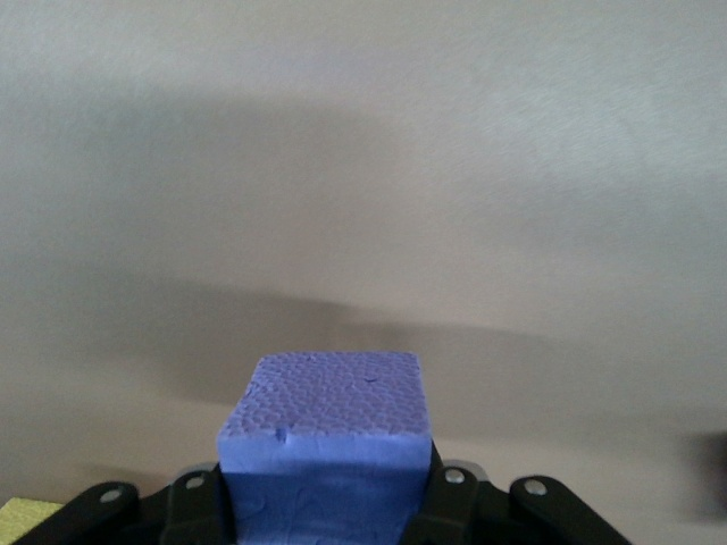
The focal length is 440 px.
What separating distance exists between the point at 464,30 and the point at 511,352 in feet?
0.494

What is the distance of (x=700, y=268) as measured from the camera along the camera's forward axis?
0.206m

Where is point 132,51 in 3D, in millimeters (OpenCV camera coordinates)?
(-100, -95, 186)

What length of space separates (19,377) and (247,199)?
6.58 inches

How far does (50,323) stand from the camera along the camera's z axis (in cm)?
22.8

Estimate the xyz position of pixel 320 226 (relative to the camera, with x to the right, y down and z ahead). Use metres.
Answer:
(-0.021, -0.022, 0.206)

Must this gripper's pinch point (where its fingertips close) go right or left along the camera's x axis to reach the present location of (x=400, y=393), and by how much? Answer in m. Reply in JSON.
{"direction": "right", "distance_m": 0.022}

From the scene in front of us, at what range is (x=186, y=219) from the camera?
208mm

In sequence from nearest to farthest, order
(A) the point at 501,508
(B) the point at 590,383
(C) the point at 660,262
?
1. (A) the point at 501,508
2. (C) the point at 660,262
3. (B) the point at 590,383

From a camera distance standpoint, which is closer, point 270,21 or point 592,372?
point 270,21

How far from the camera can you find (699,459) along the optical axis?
9.43 inches

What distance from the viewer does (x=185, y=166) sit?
20.0 centimetres

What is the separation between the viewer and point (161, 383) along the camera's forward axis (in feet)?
0.765

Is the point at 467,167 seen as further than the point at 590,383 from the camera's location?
No

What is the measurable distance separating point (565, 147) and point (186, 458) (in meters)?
0.253

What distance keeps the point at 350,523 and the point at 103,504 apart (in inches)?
2.40

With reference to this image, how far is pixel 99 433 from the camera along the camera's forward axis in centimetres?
24.6

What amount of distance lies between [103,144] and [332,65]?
0.110 m

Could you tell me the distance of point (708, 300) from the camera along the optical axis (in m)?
0.210

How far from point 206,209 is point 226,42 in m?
0.073

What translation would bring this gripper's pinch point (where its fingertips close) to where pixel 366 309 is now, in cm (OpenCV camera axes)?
(1.1, -4.2, 5.5)

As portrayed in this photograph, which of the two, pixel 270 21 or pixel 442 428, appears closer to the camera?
pixel 270 21

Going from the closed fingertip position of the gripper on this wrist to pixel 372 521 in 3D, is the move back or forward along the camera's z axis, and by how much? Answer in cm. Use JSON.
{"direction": "back", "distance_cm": 4.5}

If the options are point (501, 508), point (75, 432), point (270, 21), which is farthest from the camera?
point (75, 432)

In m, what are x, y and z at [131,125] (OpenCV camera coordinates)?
(-0.105, -0.067, 0.195)

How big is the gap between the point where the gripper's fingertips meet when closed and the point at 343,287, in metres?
0.074

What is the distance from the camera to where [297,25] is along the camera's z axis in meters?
0.180
